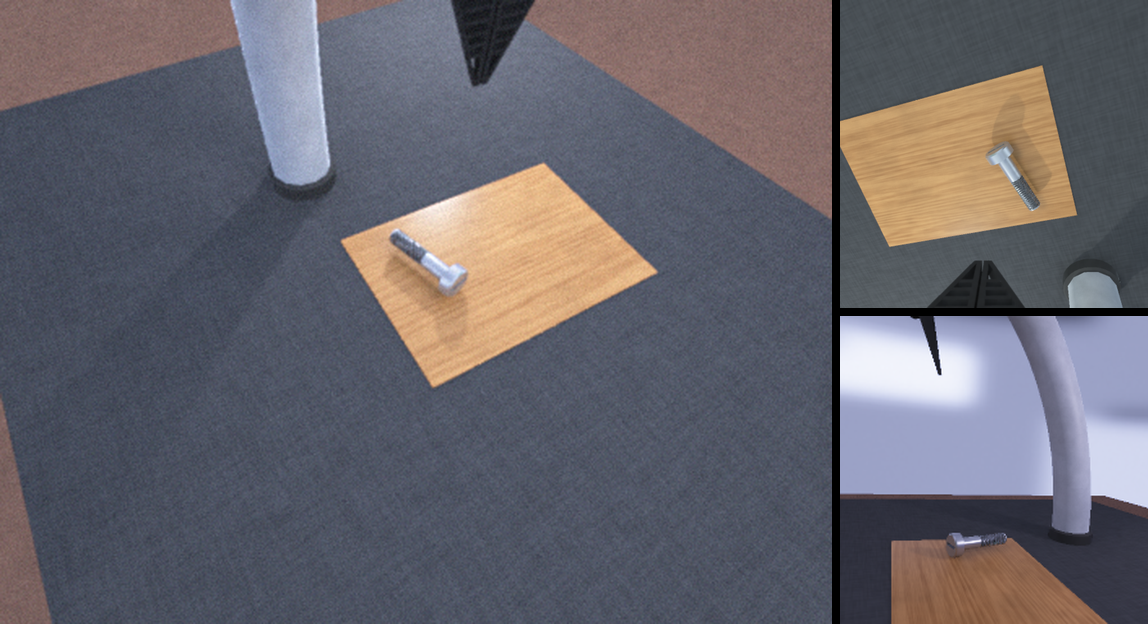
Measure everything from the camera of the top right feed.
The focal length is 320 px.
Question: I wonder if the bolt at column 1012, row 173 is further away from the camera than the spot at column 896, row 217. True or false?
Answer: false

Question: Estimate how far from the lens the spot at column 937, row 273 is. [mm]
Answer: 561 millimeters

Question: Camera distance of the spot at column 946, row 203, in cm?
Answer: 50.0 centimeters

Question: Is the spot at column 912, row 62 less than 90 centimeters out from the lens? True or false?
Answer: true

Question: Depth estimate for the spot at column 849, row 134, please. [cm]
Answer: 47.7 centimeters

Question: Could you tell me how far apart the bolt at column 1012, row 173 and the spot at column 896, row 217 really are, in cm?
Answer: 22.0 centimeters

